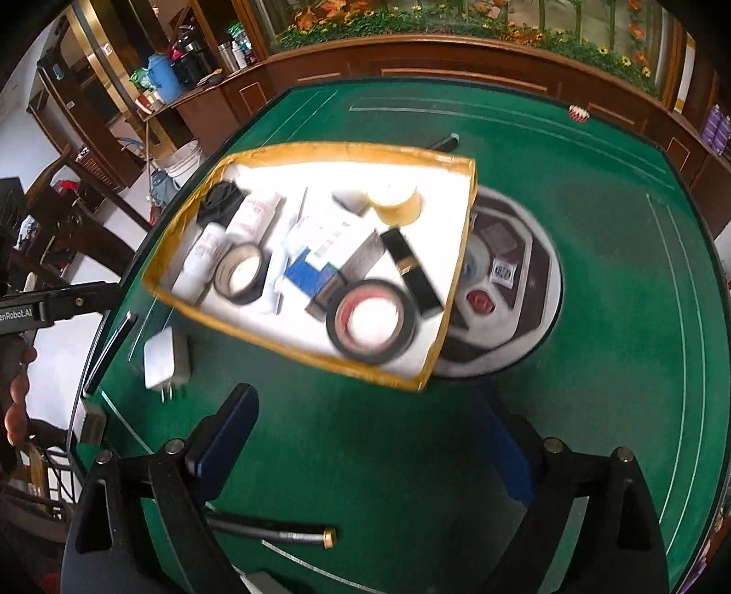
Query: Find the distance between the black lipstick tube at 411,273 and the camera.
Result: Looks like 7.5in.
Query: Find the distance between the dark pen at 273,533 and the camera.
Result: Looks like 5.3in.
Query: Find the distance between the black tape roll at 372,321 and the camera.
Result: Looks like 7.8in.
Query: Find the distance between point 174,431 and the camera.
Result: Looks like 7.5in.
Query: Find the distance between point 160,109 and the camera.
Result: Looks like 42.8in.
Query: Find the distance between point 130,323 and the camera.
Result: Looks like 10.1in.
